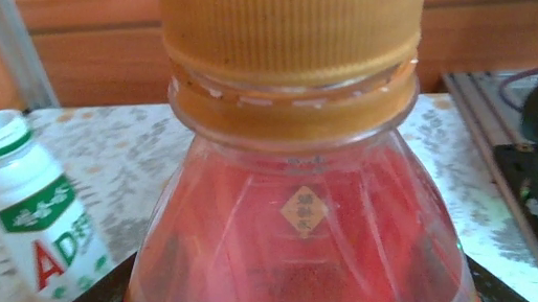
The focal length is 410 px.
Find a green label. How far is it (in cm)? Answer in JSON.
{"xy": [32, 214], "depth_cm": 27.9}
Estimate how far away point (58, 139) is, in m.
0.627
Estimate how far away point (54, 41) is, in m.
0.712
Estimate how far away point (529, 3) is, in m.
0.619
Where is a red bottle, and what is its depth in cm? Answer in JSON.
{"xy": [300, 246], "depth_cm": 6.2}
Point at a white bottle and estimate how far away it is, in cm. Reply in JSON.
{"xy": [58, 251], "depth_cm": 29.7}
